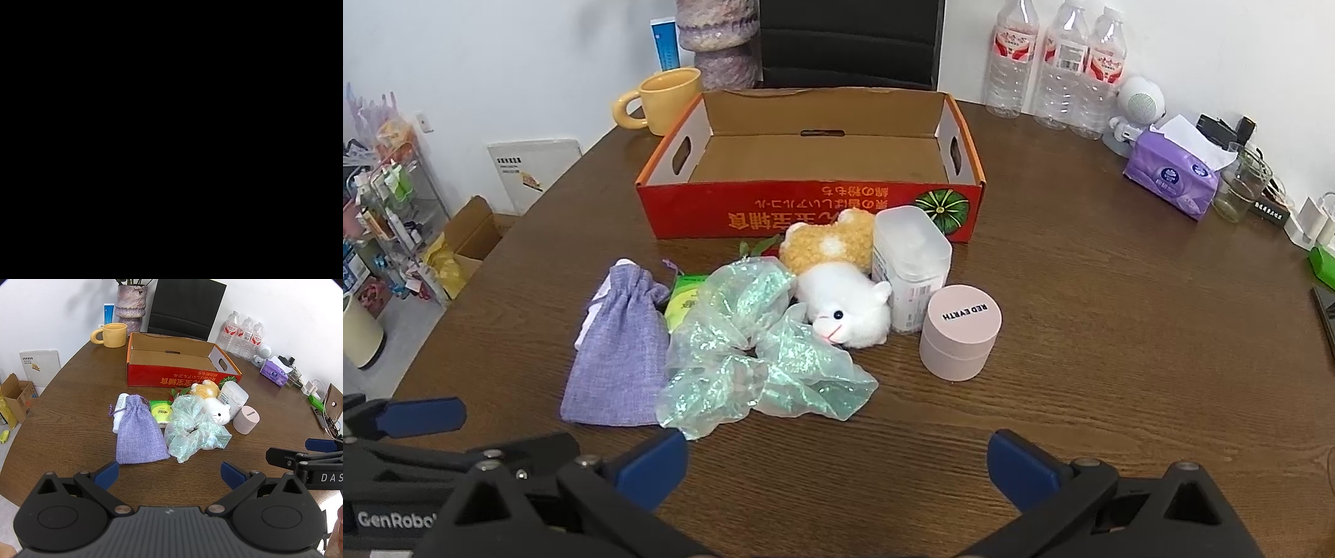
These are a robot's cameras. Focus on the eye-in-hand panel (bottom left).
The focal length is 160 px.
- Please determine how far apart the white tube near x=118, y=419 and the pink jar near x=247, y=419 are.
- 28.7 centimeters
- 40 centimeters — is the white tube near x=118, y=419 closer than that to the camera? Yes or no?
- yes
- What distance is there between the purple drawstring pouch near x=139, y=431 and the shimmery green scrunchie near x=193, y=427?
- 10.4 centimeters
